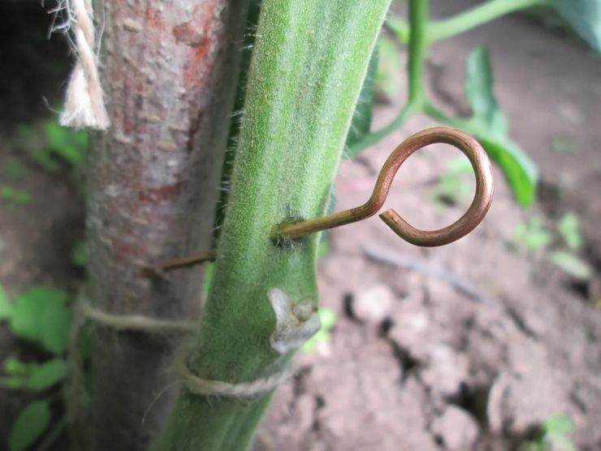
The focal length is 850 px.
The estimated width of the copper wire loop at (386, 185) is nineteen millimetres.
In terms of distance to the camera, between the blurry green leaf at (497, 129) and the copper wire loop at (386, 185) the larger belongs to the blurry green leaf.
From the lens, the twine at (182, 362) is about one hundred eighty-six millimetres away.
